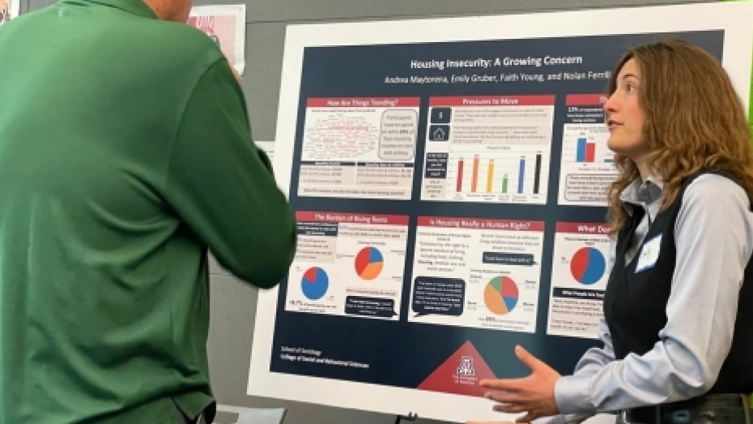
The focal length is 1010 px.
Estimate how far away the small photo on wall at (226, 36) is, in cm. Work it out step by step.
Opposite edges: (239, 4), (239, 76)
True span ≈ 24.4 cm
Apparent span = 76 − 4 = 72 px
Distance = focal length × true span ÷ apparent span = 1010 × 24.4 ÷ 72 = 342.3 cm
